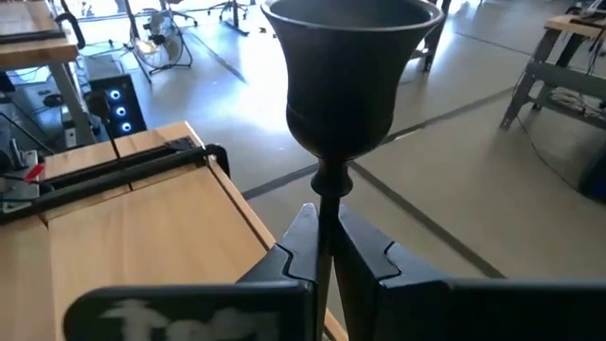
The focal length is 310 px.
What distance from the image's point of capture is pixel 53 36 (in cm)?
132.2

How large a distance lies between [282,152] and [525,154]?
69.61 inches

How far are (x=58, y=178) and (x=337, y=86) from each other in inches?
28.58

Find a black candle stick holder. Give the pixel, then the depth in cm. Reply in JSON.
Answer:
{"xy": [346, 85], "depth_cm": 7.4}

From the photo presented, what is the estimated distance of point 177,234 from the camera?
0.352m

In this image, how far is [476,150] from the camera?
2.256m

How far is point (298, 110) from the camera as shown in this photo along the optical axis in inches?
3.28

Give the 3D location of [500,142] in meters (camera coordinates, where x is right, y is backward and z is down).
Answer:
(1.520, -2.342, -0.196)

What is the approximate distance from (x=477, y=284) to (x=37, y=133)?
2.585 meters

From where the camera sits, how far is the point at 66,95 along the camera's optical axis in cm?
137.5

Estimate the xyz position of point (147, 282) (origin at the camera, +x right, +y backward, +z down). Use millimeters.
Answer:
(-153, -303, 114)

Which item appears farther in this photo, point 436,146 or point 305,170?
point 436,146

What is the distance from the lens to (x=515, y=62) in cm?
362.4

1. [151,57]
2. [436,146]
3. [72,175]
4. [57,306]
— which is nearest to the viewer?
[57,306]

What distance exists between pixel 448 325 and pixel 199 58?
388.7 cm

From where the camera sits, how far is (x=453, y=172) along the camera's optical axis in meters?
2.040

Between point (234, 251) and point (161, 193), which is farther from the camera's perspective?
point (161, 193)

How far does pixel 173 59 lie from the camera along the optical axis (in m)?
3.183
